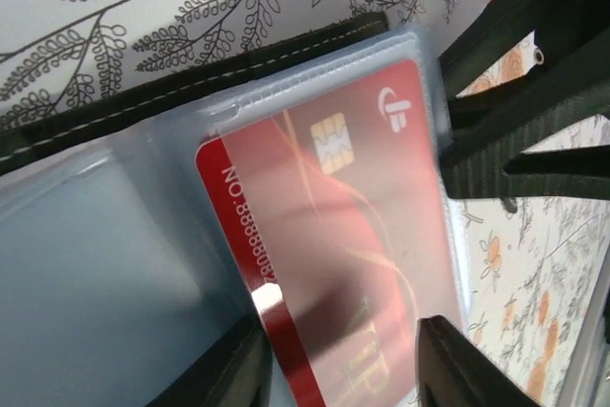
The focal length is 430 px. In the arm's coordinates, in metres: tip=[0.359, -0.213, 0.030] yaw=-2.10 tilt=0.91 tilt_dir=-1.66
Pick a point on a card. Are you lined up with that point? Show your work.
Card: at (332, 235)
Going straight down, the gripper lands at: (336, 335)
Offset right in the image ≈ -0.002 m
Offset up in the image ≈ 0.024 m
Image right, in the arm's axes = (cos(yaw), sin(yaw)) = (cos(-2.10), sin(-2.10)) = (-0.505, -0.863)
Image up, in the arm's axes = (-sin(yaw), cos(yaw)) = (0.863, -0.505)
Move = offset right * image right + offset up * image up = -0.002 * (-0.505, -0.863) + 0.024 * (0.863, -0.505) = (0.022, -0.010) m
Goal = tip + move = (0.359, -0.213) + (0.022, -0.010) = (0.381, -0.223) m
Length of the move = sqrt(0.022^2 + (-0.010)^2) = 0.024 m
Lined up (within 0.02 m)? 0.024 >= 0.02, so no
